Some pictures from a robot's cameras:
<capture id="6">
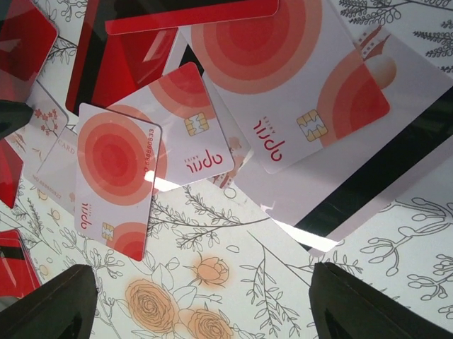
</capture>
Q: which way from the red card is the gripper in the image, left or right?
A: right
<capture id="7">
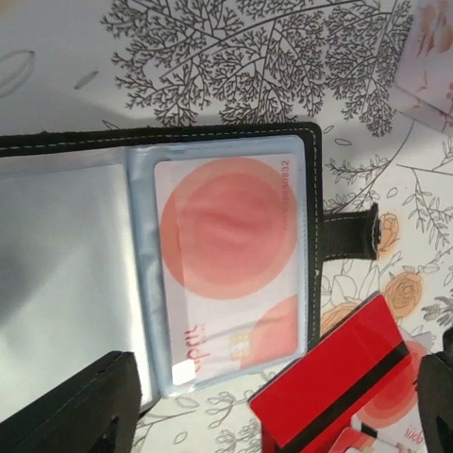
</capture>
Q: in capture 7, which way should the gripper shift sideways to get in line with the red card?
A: right
